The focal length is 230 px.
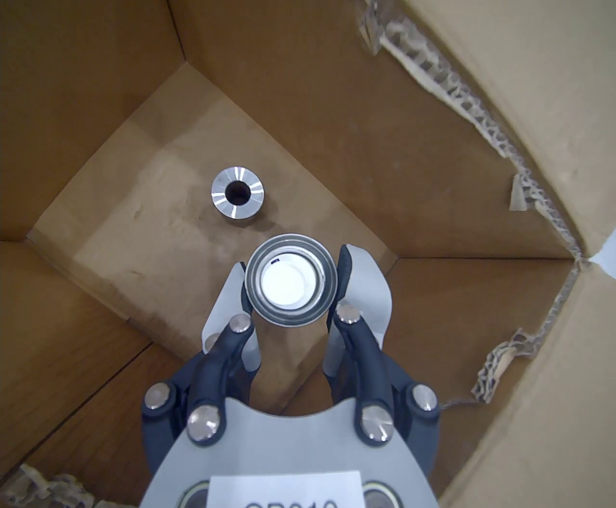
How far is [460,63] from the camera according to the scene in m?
0.090

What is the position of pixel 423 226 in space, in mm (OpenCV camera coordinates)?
(93, -20, 184)

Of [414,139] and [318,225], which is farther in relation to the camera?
[318,225]

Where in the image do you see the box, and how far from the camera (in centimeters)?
(385,120), 12.7 centimeters

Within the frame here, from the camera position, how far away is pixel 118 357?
6.39 inches

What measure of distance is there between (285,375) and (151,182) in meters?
0.225

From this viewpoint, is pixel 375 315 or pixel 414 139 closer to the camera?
pixel 375 315

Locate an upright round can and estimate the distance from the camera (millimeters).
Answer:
[288, 285], 105 millimeters

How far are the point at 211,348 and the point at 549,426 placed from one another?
0.167 meters

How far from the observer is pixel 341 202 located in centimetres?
24.6

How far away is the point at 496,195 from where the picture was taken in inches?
4.65

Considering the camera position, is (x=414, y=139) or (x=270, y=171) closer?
(x=414, y=139)

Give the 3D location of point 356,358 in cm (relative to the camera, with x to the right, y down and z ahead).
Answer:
(1.6, 3.4, 7.3)

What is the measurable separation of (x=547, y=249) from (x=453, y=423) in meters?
0.106

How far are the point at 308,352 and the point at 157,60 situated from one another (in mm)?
303

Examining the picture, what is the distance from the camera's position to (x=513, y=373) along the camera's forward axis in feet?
0.345

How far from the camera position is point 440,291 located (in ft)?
0.589

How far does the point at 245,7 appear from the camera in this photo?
0.393ft

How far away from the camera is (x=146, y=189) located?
205mm

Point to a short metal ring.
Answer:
(237, 191)
